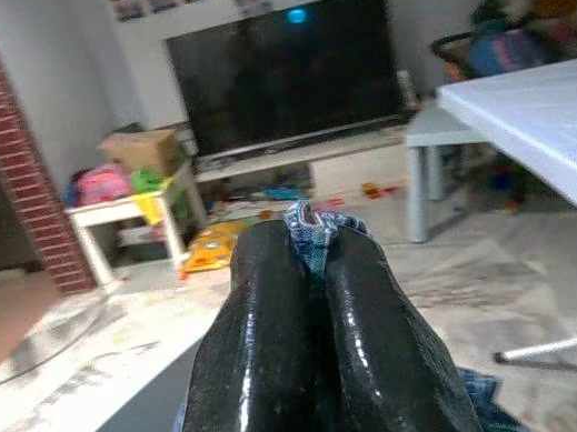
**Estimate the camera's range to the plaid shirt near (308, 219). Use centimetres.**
8.8 cm

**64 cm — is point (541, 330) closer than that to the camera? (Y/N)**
N

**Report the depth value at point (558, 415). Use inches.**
39.7 in

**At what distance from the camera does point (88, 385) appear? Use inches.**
55.2 in

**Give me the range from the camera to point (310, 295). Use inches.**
3.0 in

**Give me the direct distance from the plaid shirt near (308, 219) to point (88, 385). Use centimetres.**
156.3 cm

